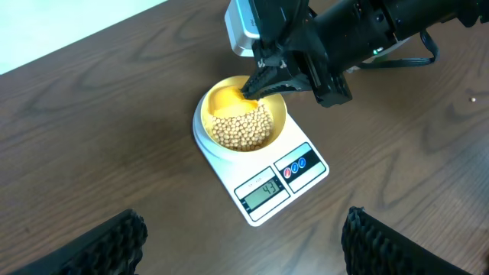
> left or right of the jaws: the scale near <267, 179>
right
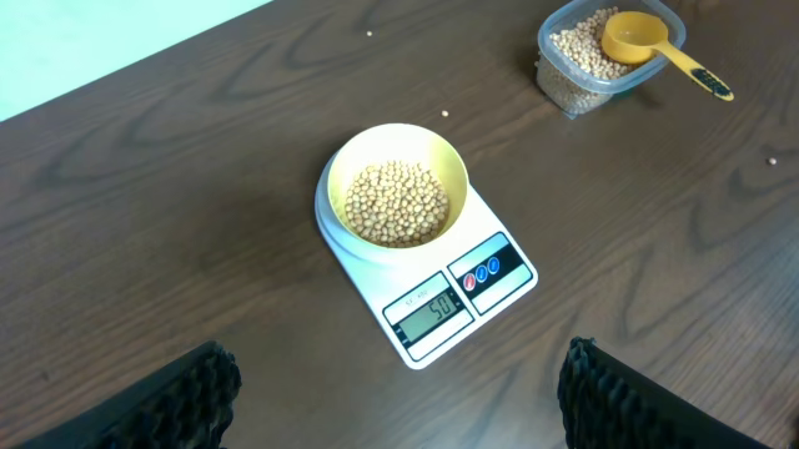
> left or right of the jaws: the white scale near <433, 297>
right
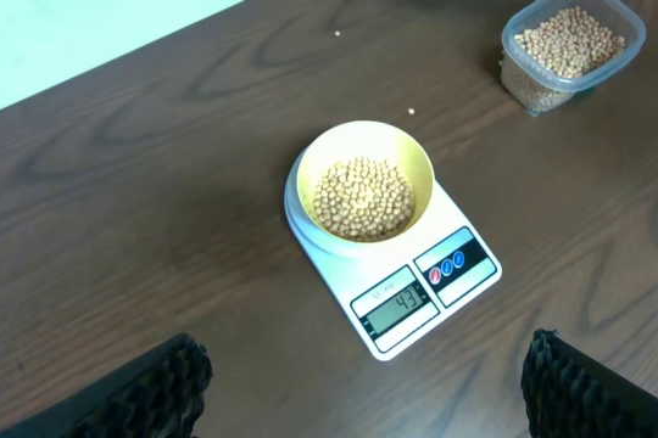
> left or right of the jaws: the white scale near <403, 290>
right
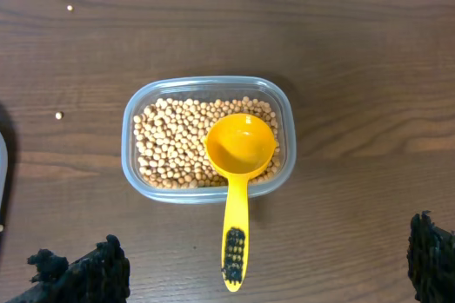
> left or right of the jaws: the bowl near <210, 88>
left
